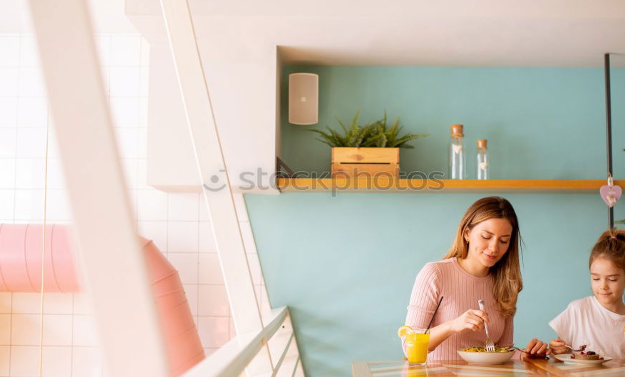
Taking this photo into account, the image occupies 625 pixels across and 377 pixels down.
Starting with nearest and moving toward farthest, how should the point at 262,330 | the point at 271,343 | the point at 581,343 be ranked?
the point at 262,330 → the point at 581,343 → the point at 271,343

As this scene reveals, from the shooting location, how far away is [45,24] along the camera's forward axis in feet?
2.29

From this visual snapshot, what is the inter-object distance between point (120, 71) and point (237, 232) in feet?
6.49

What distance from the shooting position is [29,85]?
3351mm

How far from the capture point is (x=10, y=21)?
3.17 metres

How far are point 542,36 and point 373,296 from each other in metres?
1.51

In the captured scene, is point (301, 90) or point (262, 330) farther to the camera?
point (301, 90)

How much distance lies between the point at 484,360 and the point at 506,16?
4.91 ft

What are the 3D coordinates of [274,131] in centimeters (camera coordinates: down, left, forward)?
(-27, 18, 293)

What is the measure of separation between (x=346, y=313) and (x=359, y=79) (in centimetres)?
124

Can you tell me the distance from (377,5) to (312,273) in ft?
4.58

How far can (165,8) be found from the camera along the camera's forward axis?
1.57 meters

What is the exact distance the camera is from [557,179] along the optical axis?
3.20 meters

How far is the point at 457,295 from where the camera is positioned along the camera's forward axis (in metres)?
2.08

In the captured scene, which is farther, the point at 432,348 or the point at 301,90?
the point at 301,90

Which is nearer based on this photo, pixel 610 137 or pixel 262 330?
pixel 262 330

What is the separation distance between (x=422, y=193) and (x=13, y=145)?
2.17 meters

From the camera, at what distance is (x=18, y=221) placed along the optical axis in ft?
10.8

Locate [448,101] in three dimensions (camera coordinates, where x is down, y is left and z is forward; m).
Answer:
(-0.46, -0.72, 3.29)

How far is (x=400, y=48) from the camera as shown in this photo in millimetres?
3004

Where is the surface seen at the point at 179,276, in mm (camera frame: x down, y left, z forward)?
(460, 690, 3273)

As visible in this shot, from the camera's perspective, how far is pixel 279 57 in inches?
122

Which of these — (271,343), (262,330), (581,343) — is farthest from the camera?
(271,343)
